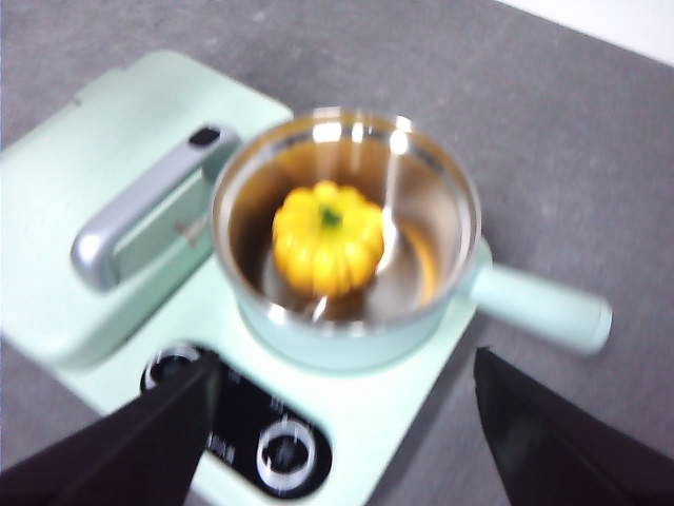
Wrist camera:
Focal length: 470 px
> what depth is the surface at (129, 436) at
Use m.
0.081
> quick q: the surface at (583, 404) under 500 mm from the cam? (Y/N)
Y
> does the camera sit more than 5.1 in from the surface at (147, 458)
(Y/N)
N
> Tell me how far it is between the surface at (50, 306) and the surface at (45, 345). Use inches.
1.0
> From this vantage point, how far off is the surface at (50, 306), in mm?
294
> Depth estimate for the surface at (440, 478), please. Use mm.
334
